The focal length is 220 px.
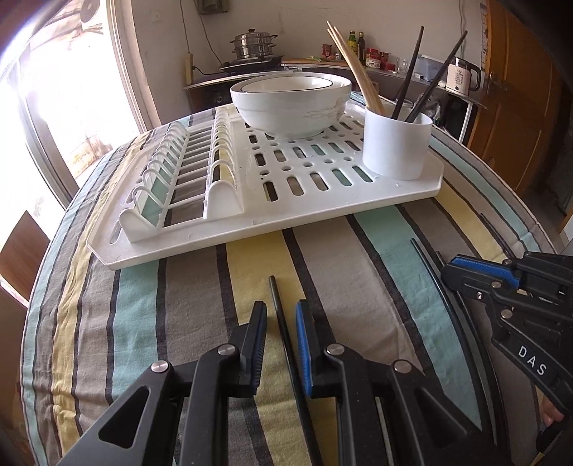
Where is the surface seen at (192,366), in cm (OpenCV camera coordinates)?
(-3.5, 4.4, 7.0)

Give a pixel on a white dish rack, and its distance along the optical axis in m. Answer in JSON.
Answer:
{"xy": [304, 201], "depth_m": 0.175}

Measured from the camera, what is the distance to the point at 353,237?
0.525 feet

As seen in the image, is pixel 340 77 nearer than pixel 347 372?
No

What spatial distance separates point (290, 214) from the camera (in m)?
0.166

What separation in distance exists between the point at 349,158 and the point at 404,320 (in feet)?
0.584

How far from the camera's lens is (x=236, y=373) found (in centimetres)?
7.0

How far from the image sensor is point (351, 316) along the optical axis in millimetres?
124

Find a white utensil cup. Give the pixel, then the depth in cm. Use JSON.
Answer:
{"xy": [396, 145], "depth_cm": 15.9}

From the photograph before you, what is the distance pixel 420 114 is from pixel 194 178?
0.832ft

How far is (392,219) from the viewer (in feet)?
0.552

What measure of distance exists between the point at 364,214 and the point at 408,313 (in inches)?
3.48

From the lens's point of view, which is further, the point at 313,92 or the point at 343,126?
the point at 343,126

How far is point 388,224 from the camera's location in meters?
0.166

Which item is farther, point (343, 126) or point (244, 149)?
point (343, 126)

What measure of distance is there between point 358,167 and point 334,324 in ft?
0.534

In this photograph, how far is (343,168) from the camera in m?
0.206

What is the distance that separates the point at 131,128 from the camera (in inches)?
39.45

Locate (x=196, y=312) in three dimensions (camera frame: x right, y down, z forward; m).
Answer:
(-0.058, 0.040, 0.133)
